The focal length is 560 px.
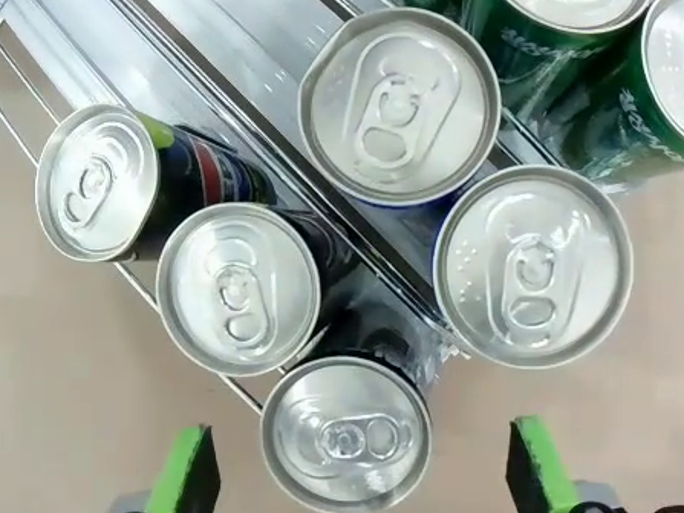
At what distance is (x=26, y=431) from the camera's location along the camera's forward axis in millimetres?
320

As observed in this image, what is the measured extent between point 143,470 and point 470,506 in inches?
7.74

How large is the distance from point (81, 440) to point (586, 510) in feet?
1.02

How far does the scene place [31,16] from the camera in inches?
11.85

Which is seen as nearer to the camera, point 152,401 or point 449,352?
point 449,352

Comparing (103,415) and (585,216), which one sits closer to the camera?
(585,216)

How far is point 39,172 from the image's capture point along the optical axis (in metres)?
0.17

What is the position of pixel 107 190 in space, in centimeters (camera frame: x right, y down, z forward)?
(-7.5, -2.1, 16.5)

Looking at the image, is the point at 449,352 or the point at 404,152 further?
the point at 449,352

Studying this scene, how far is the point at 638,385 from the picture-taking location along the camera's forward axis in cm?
26.3

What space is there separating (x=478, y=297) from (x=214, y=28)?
0.746 ft

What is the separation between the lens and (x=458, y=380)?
277 mm

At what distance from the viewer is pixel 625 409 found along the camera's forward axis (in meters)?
0.27

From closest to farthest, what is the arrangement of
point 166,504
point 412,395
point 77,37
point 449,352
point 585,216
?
point 166,504
point 585,216
point 412,395
point 449,352
point 77,37

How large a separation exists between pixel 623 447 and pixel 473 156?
0.735ft

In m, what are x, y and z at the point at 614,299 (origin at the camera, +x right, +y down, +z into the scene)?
(0.071, 0.011, 0.131)

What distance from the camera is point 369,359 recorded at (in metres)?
0.16

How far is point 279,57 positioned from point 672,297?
247 mm

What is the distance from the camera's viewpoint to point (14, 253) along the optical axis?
312 mm

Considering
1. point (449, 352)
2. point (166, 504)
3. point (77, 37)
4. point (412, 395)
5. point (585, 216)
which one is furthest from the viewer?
point (77, 37)

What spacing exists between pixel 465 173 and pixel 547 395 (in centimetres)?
18.5

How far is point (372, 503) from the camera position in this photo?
0.519 feet

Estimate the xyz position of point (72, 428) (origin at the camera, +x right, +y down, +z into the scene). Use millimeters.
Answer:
(-174, 109, 313)
